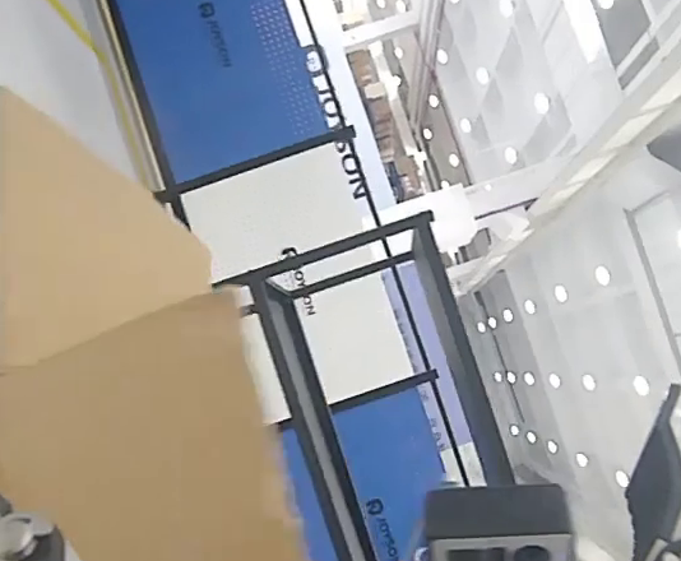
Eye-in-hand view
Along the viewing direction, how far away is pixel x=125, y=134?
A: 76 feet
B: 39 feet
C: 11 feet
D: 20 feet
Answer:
C
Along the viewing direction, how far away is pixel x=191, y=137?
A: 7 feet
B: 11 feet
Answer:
B
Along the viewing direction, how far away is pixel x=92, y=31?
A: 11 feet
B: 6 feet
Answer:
A
